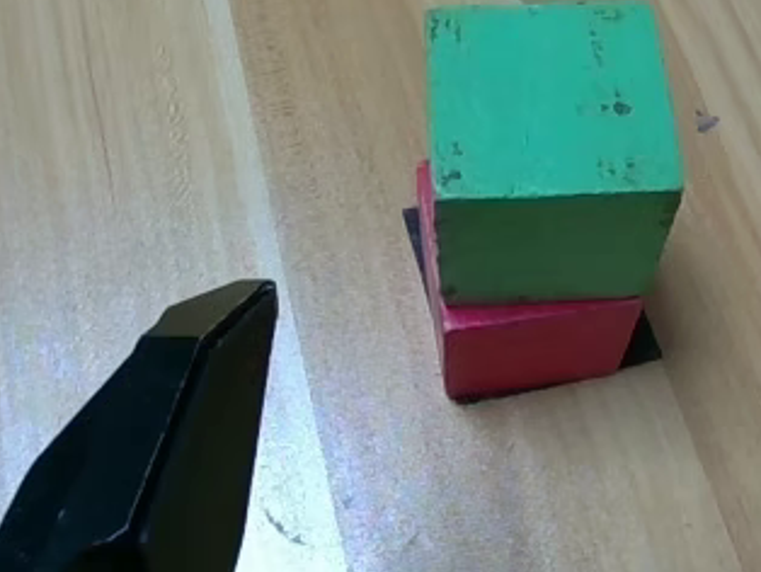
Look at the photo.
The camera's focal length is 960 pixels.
- distance camera the green block
Use millimetres. Number only.
= 154
- How wide does the hand have to open to take the green block? Use millimetres. Number only.
= 40
